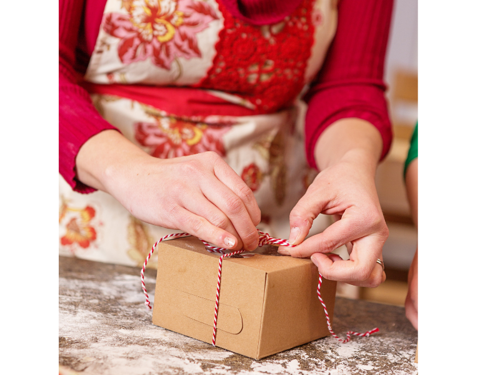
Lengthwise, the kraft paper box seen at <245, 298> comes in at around 0.15 m.
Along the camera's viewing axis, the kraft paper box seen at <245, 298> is 0.57 m out.
